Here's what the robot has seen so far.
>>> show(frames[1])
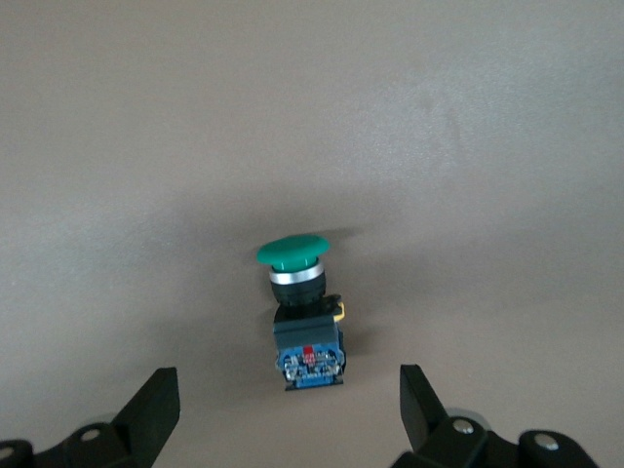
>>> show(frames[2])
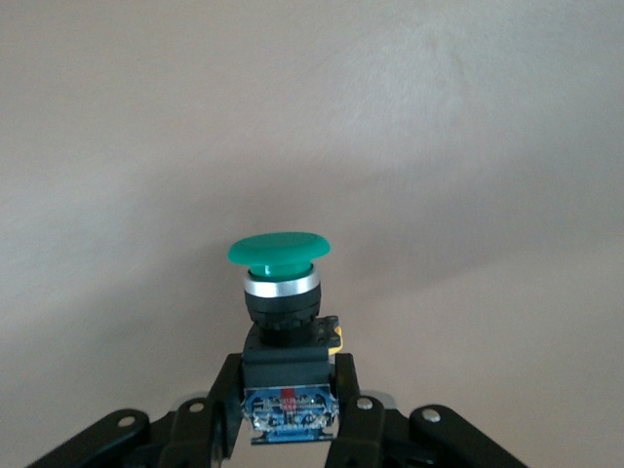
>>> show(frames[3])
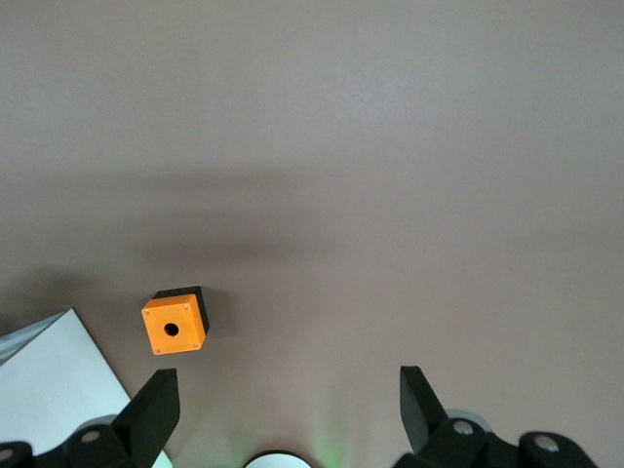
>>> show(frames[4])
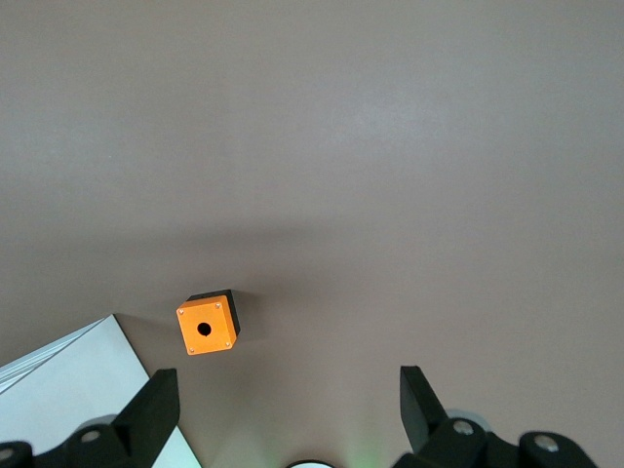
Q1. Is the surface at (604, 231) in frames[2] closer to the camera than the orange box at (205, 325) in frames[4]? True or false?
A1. True.

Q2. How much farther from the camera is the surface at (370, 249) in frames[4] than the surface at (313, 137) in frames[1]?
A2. 0.400 m.

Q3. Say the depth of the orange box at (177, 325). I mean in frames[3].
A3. 0.576 m.

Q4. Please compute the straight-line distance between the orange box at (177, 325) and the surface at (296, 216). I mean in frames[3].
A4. 0.249 m.

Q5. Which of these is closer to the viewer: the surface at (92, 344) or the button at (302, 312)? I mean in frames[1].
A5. The button at (302, 312).

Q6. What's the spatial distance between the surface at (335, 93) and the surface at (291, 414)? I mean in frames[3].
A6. 0.549 m.

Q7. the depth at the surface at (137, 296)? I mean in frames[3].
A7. 0.606 m.

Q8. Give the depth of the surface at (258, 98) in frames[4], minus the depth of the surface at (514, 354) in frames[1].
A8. 0.351 m.

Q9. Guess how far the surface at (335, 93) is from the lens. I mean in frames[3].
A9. 0.525 m.

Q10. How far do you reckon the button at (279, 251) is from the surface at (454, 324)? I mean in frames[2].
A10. 0.162 m.

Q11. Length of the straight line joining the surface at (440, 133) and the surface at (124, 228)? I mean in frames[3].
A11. 0.493 m.

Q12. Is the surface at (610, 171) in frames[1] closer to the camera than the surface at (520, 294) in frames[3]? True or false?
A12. True.

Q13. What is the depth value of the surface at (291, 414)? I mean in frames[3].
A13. 0.680 m.

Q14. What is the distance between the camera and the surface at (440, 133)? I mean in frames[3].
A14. 0.544 m.

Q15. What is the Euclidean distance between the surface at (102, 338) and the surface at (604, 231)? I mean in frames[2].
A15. 0.334 m.

